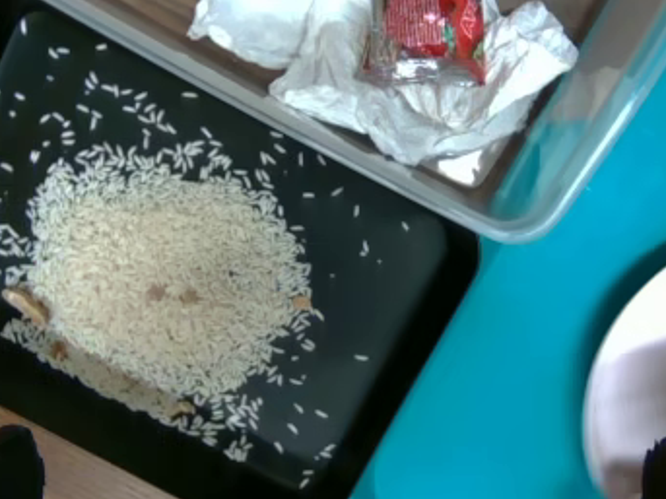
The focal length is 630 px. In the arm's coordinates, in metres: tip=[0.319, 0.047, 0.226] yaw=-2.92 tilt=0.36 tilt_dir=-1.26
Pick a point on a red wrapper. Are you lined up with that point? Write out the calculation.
Red wrapper: pixel (428, 26)
Spot straight below the gripper: (358, 262)
Offset right in the picture ≈ 0.028 m
Offset up in the picture ≈ 0.106 m
Picture right, in the arm's axes = (cos(yaw), sin(yaw)) = (cos(-2.92), sin(-2.92)) = (-0.976, -0.220)
Picture up, in the arm's axes = (-sin(yaw), cos(yaw)) = (0.220, -0.976)
Move = offset right × picture right + offset up × picture up = 0.028 × (-0.976, -0.220) + 0.106 × (0.220, -0.976) = (-0.004, -0.110) m
Target = tip + move = (0.319, 0.047) + (-0.004, -0.110) = (0.315, -0.063) m
Length of the move = √((-0.004)² + (-0.110)²) = 0.110 m
Lined up (within 0.02 m)? 0.110 ≥ 0.02, so no
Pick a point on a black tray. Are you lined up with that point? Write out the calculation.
Black tray: pixel (389, 301)
Spot straight below the gripper: (358, 262)
Offset right in the picture ≈ 0.016 m
Offset up in the picture ≈ -0.020 m
Picture right, in the arm's axes = (cos(yaw), sin(yaw)) = (cos(-2.92), sin(-2.92)) = (-0.976, -0.220)
Picture up, in the arm's axes = (-sin(yaw), cos(yaw)) = (0.220, -0.976)
Move = offset right × picture right + offset up × picture up = 0.016 × (-0.976, -0.220) + (-0.020) × (0.220, -0.976) = (-0.020, 0.016) m
Target = tip + move = (0.319, 0.047) + (-0.020, 0.016) = (0.299, 0.063) m
Length of the move = √((-0.020)² + 0.016²) = 0.026 m
Lined up (within 0.02 m)? 0.026 ≥ 0.02, so no
